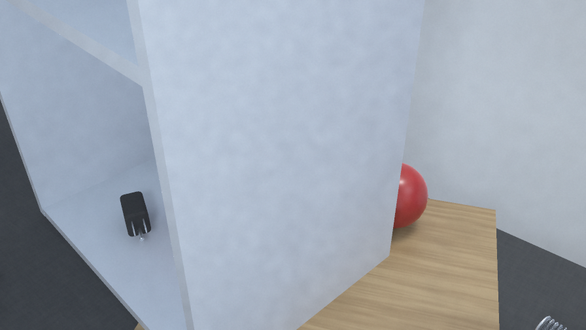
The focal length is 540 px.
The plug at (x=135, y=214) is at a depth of 60 cm.
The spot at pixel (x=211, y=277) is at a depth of 40 cm.
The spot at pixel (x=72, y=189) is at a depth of 68 cm.
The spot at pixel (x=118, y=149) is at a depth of 70 cm.
